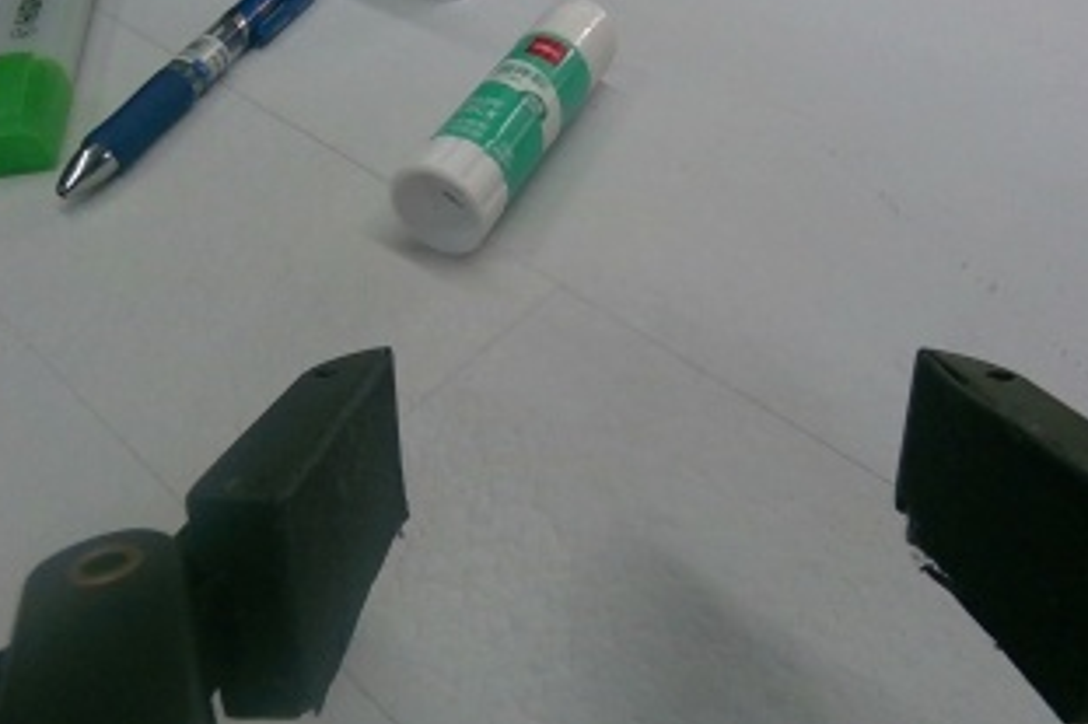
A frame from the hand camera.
[request] Looking at the picture, what's the actual width of the white-and-green glue stick? I need it in centimetres. Digits only.
[reply] 2.5
[request] Which is the closer of the two, the blue pen or the white-and-green glue stick?
[reply] white-and-green glue stick
[request] distance camera the green highlighter
I need it in centimetres. Digits only.
[reply] 21.7
[request] Measure how far the white-and-green glue stick at (502, 124) and the blue pen at (183, 71) are from each other. I need it in centimetres. Digits only.
[reply] 11.0
